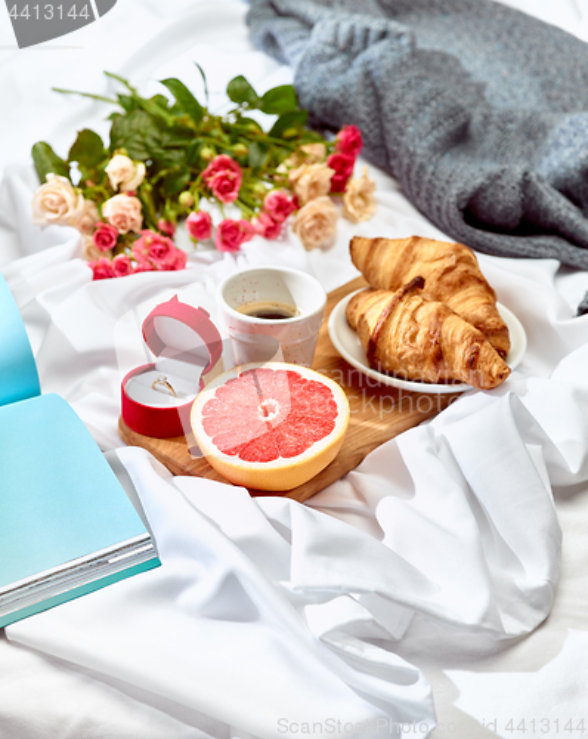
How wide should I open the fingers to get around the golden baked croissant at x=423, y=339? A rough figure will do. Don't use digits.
Six centimetres.

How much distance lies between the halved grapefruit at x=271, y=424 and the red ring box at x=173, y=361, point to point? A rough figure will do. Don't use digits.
Ten centimetres.

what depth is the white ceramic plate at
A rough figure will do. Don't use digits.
Eighty-two centimetres.

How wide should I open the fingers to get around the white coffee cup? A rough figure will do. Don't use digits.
Eight centimetres.

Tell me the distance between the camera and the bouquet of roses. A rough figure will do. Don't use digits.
Ninety-nine centimetres.

